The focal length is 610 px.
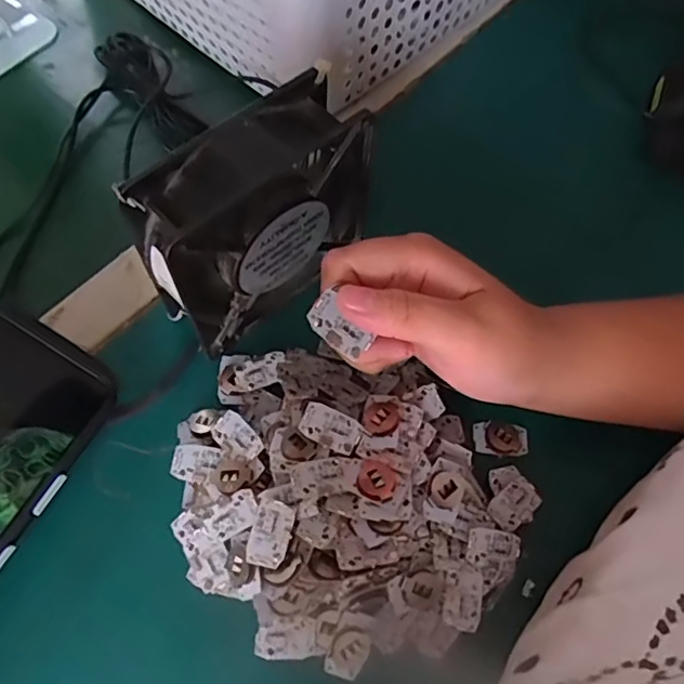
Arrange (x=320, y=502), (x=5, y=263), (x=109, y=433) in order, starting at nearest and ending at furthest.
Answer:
(x=320, y=502)
(x=109, y=433)
(x=5, y=263)

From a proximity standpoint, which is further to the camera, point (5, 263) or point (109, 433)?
point (5, 263)

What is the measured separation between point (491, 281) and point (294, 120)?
0.121m

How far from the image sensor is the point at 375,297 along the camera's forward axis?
243 mm

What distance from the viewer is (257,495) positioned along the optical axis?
0.988ft

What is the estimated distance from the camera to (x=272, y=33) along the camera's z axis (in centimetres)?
37.3

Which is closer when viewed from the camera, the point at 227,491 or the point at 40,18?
the point at 227,491

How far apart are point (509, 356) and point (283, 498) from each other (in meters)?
0.130

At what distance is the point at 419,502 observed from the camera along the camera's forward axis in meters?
0.301

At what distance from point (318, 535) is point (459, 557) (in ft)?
0.230

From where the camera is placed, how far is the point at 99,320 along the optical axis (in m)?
0.366

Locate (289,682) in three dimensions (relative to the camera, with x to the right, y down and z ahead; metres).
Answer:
(-0.026, 0.166, 0.299)

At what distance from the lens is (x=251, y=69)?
0.423m

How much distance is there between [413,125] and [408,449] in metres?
0.274

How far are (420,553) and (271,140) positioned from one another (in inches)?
8.22

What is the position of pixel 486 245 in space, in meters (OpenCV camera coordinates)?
(0.123, -0.083, 0.520)

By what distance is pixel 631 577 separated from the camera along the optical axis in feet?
0.798

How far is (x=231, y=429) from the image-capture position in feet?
1.055

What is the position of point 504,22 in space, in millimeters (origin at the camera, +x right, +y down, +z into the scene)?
(127, -249, 475)

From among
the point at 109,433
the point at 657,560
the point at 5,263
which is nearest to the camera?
the point at 657,560

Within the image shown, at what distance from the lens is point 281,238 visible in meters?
0.307

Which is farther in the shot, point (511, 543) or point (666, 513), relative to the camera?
point (511, 543)

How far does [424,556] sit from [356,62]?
0.317 metres
